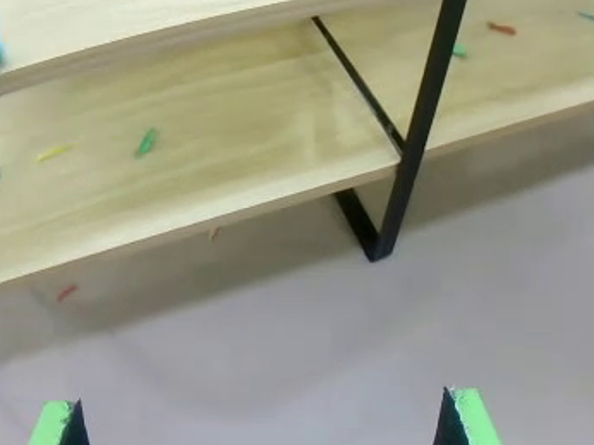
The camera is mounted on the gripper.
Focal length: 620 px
From where this photo was taken, how far away is pixel column 196, row 114?
Answer:
51 centimetres
Is the camera more than 100 centimetres away from pixel column 115, row 88?
Answer:
no
How much larger is the depth of pixel column 134, row 310 than that of pixel column 134, row 9?
Answer:
27 centimetres
Estimate the true distance between pixel column 491, row 93 and pixel column 115, row 88.
Answer:
34 centimetres
Where along the depth axis is pixel column 333, row 349, counting from the camera?
Answer:
57 centimetres
Estimate the distance that separates pixel column 196, row 114 and pixel column 134, row 310.
Answer:
20 centimetres
Looking at this photo, is pixel column 567, row 282 or pixel column 491, row 93 farther from where the picture was taken?
Answer:
pixel column 567, row 282
how far apart pixel column 134, row 9 and pixel column 567, row 282
Answer:
52 centimetres
